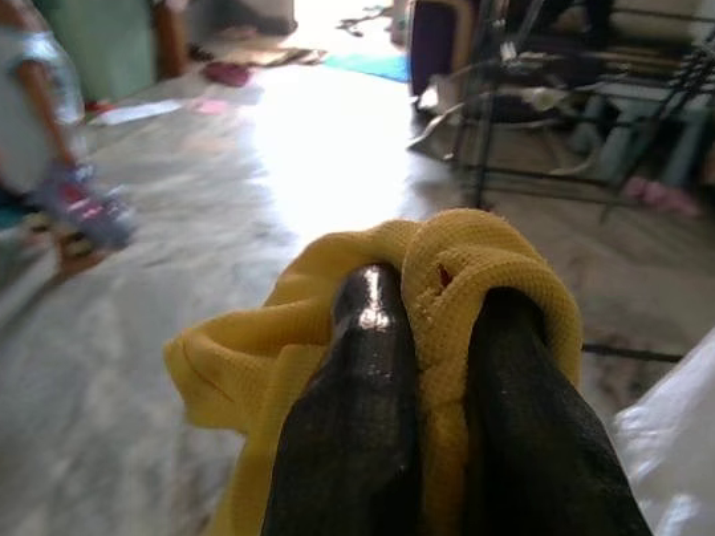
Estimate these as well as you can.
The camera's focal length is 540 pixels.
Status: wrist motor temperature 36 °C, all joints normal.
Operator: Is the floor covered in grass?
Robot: No, the floor is smooth, hard and greyish.
Operator: 4 centimetres — is the yellow cloth located at (490, 256) closer than that to the camera? True or false?
Robot: False
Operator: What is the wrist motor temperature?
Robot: 36 °C
Operator: Please tell me the depth of point (3, 133) as seen from the camera. In centimetres, please. Digits only.
Robot: 100.0
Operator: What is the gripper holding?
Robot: The gripper is holding a yellow cloth.
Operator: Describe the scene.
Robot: This is a cluttered indoor room with a shiny grey floor reflecting bright light from the far end. Dark metal frames and assorted items stand on the right, and a blurry figure or object is at the left edge. In the foreground, dark gripper fingers are up against a yellow cloth.
